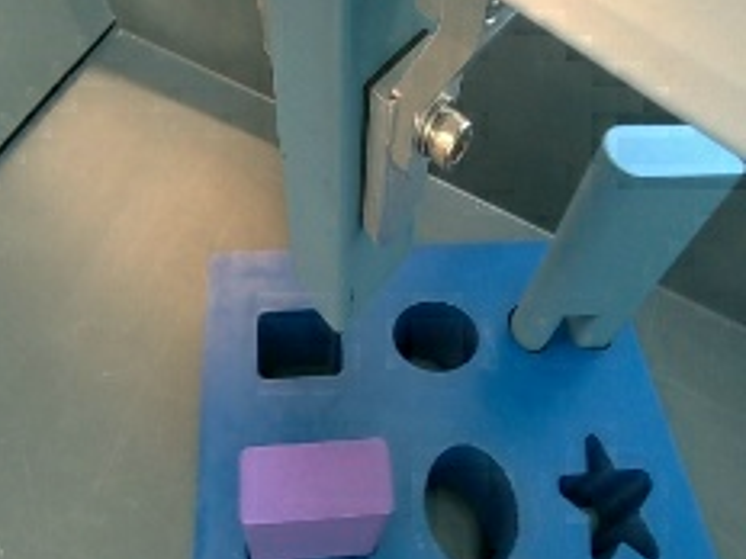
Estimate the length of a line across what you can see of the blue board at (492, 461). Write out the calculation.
Actual span ≈ 22.4 cm
Edge pixels: (200, 461), (676, 461)
Apparent span = 676 − 200 = 476 px
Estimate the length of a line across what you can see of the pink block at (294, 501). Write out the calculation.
Actual span ≈ 5.2 cm
Edge pixels: (238, 506), (389, 495)
Apparent span = √((389 − 238)² + (506 − 495)²) = 151 px
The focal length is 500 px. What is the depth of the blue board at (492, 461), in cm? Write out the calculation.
Distance from the camera = focal length × actual span ÷ apparent span = 500 × 22.4 ÷ 476 = 23.5 cm
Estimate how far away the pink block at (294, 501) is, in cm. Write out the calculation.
Distance from the camera = focal length × actual span ÷ apparent span = 500 × 5.2 ÷ 151 = 17.2 cm
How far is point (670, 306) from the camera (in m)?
0.337
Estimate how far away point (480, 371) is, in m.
0.252
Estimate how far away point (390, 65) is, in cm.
11.9
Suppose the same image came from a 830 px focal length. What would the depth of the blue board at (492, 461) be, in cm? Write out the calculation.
Distance from the camera = focal length × actual span ÷ apparent span = 830 × 22.4 ÷ 476 = 39.1 cm
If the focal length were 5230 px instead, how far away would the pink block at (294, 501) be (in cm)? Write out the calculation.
Distance from the camera = focal length × actual span ÷ apparent span = 5230 × 5.2 ÷ 151 = 180.1 cm
